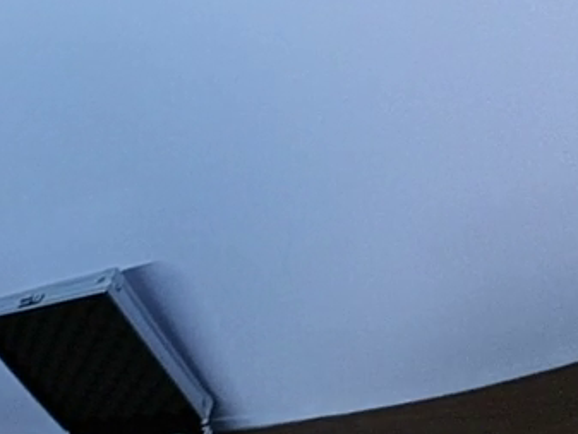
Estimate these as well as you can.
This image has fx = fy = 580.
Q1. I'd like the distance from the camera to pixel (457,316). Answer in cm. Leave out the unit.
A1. 52.2

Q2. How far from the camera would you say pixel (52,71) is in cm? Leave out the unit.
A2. 48.2

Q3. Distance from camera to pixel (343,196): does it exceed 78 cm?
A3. nope

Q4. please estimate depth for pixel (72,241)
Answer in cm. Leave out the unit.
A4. 56.6

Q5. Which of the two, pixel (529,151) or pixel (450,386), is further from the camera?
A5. pixel (450,386)

